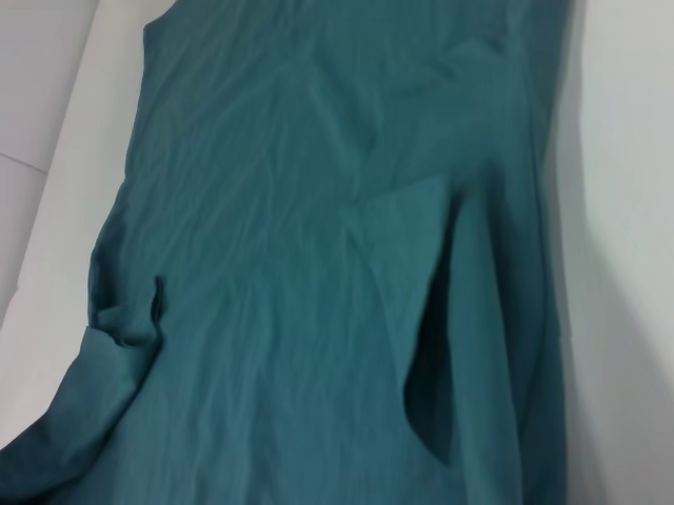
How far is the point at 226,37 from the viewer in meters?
0.61

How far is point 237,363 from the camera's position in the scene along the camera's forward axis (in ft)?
1.29

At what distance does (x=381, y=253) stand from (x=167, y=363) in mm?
213

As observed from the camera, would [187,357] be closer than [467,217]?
No

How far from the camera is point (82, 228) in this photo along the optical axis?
2.501 ft

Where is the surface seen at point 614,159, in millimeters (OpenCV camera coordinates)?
(107, -38, 254)

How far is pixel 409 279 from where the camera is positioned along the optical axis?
0.31m

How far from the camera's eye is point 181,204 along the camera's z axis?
0.55 m

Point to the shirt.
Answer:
(296,264)

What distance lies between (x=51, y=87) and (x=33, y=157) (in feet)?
0.44

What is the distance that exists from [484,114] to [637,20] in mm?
76

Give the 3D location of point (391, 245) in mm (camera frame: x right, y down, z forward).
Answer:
(24, -5, 322)

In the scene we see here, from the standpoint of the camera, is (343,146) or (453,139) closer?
(453,139)

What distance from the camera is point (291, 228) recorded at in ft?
1.30

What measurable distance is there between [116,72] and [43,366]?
432 millimetres

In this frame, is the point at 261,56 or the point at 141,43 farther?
the point at 141,43

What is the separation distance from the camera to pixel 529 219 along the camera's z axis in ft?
0.92

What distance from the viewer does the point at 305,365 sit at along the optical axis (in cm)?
35.1
